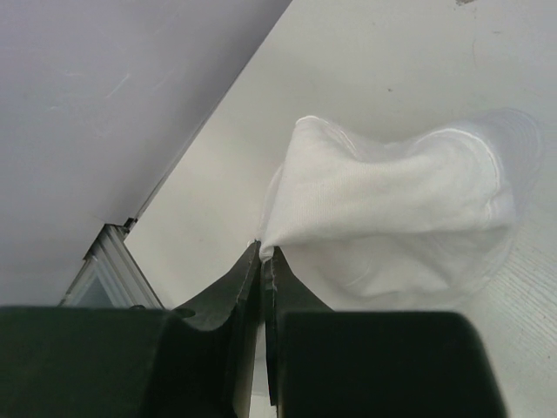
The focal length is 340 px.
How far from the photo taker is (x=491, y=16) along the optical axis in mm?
425

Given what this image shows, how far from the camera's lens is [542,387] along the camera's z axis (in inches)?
13.06

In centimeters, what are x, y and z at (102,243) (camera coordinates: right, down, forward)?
(-37.7, 6.2, 72.4)

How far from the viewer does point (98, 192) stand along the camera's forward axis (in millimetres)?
651

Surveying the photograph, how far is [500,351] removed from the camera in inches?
13.90

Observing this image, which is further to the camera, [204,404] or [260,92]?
[260,92]

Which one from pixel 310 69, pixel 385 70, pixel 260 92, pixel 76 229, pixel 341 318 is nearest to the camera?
pixel 341 318

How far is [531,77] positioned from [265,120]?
0.364m

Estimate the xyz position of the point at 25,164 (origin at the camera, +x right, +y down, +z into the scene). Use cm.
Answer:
(-40.1, -7.9, 53.4)

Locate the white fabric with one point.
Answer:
(392, 218)

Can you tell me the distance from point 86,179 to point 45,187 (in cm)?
6.5

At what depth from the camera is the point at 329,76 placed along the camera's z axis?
52.5 cm

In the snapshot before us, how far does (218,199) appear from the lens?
0.587 metres

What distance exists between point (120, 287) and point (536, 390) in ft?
2.154

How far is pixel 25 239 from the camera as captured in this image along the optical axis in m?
0.615

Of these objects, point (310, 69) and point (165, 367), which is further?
point (310, 69)

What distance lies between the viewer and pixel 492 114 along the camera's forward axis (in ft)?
1.317

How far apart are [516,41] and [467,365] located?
511 millimetres
